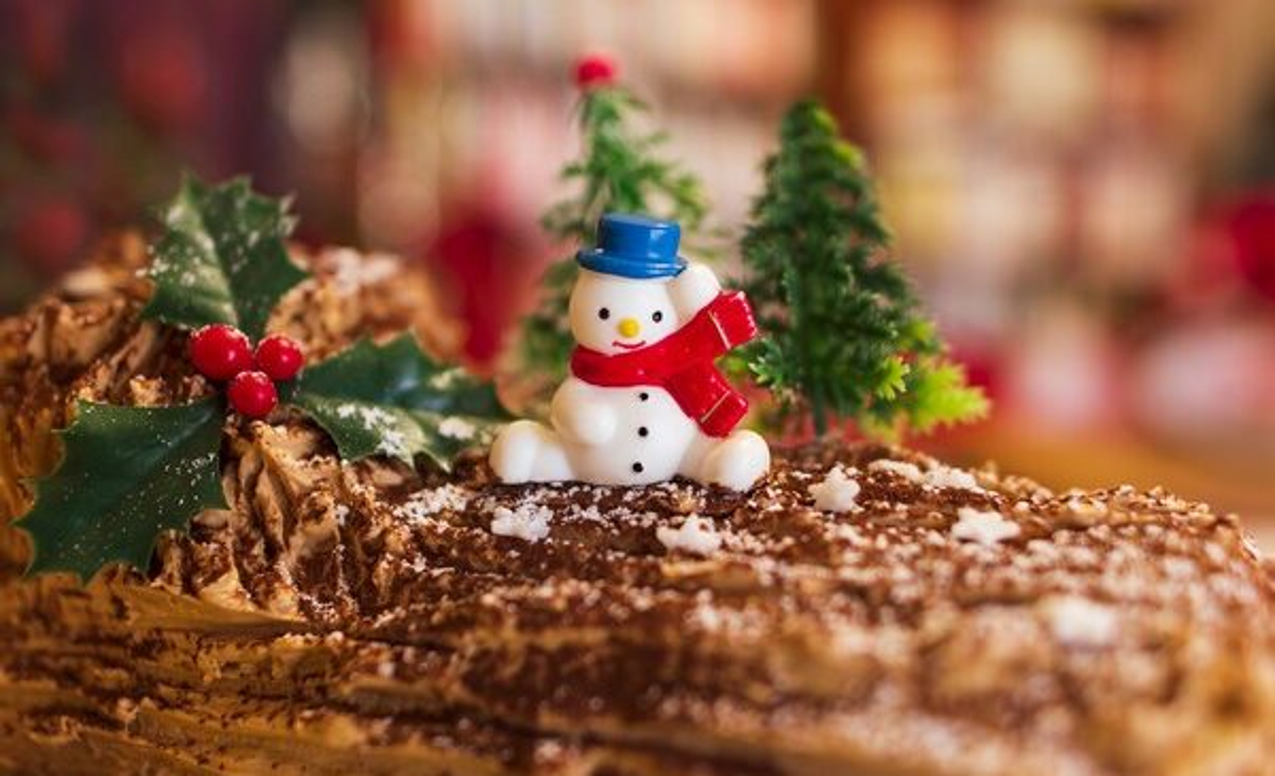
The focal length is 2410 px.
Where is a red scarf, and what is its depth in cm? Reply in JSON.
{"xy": [685, 364], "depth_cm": 32.4}
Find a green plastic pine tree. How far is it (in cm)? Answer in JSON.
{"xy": [840, 296], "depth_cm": 35.6}
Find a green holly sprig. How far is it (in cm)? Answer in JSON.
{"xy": [183, 441], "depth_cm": 32.7}
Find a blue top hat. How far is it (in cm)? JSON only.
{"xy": [634, 247], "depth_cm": 32.0}
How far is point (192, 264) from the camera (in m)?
0.351
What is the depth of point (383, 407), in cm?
34.2
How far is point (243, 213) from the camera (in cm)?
36.0
